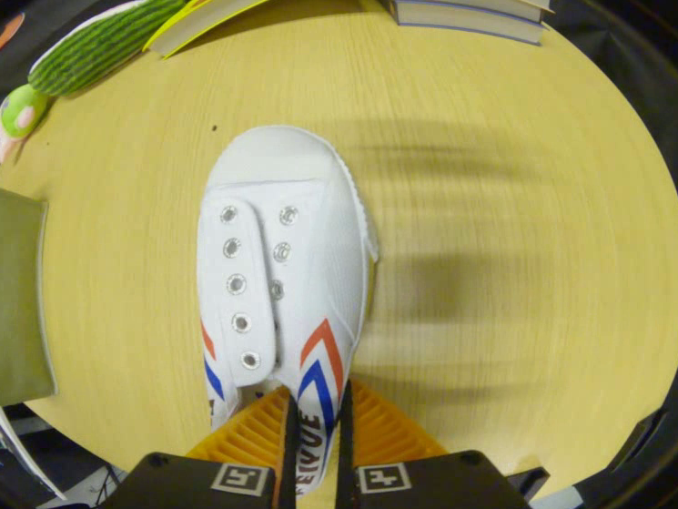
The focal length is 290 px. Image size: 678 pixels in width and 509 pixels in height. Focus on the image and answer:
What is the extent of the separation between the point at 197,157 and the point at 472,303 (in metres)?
0.225

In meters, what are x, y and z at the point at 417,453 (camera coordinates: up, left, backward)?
(-0.076, -0.029, -0.074)

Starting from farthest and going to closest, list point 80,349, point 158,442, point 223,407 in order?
point 80,349, point 158,442, point 223,407

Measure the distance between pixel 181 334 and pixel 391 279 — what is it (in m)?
0.142

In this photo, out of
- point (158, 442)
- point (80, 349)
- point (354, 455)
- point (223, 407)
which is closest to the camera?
point (354, 455)

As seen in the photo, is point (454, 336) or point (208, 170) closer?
point (454, 336)

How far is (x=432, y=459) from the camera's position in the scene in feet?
0.206

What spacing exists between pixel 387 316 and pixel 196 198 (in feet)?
0.516

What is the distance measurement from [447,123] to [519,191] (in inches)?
2.93

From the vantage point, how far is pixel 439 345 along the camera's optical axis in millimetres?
153

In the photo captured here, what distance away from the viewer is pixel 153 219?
19.0 cm

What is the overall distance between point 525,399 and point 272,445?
0.524ft

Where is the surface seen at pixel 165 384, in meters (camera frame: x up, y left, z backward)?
(-0.106, 0.123, -0.162)

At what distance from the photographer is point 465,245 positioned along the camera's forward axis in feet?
0.535

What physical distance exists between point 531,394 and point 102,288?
33.8cm

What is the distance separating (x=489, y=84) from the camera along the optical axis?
187 millimetres

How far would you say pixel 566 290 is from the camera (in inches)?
5.89

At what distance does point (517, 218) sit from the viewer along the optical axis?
16.3 centimetres

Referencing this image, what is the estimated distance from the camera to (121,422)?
0.158 meters

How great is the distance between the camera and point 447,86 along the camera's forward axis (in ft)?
0.620

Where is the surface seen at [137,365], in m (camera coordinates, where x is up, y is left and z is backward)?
(-0.095, 0.151, -0.167)

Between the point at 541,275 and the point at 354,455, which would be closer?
the point at 354,455
